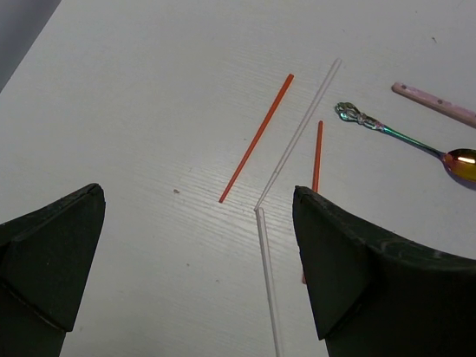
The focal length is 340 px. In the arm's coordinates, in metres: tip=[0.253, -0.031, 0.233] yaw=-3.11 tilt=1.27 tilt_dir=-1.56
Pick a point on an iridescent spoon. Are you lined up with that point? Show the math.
Iridescent spoon: at (469, 164)
Where the gripper would land if it went straight down: (190, 251)
Gap right in the image ~ 0.308 m
Gap up in the image ~ 0.093 m
Image right, in the arm's axes = (cos(yaw), sin(yaw)) = (cos(-3.11), sin(-3.11)) = (-1.000, -0.032)
Image up, in the arm's axes = (-sin(yaw), cos(yaw)) = (0.032, -1.000)
Move = gap right * image right + gap up * image up = 0.308 * (-1.000, -0.032) + 0.093 * (0.032, -1.000) = (-0.305, -0.103) m
Goal = tip + move = (0.253, -0.031) + (-0.305, -0.103) = (-0.052, -0.134) m
Length of the move = sqrt((-0.305)**2 + (-0.103)**2) = 0.322 m
Lined up (within 0.02 m)? 0.322 >= 0.02, so no
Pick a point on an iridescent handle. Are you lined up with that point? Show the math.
Iridescent handle: at (348, 111)
Where the gripper would land if it went straight down: (190, 251)
Gap right in the image ~ 0.189 m
Gap up in the image ~ 0.168 m
Image right, in the arm's axes = (cos(yaw), sin(yaw)) = (cos(-3.11), sin(-3.11)) = (-1.000, -0.032)
Image up, in the arm's axes = (-sin(yaw), cos(yaw)) = (0.032, -1.000)
Move = gap right * image right + gap up * image up = 0.189 * (-1.000, -0.032) + 0.168 * (0.032, -1.000) = (-0.184, -0.174) m
Goal = tip + move = (0.253, -0.031) + (-0.184, -0.174) = (0.069, -0.205) m
Length of the move = sqrt((-0.184)**2 + (-0.174)**2) = 0.253 m
Lined up (within 0.02 m)? 0.253 >= 0.02, so no
